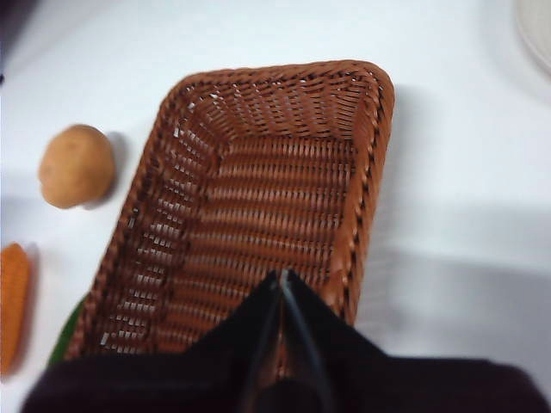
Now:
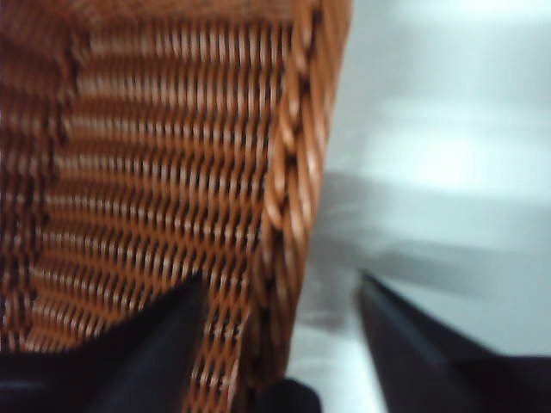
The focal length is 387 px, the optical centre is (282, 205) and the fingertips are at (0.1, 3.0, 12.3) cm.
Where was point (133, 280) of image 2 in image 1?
[247, 280]
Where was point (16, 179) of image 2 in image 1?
[177, 219]
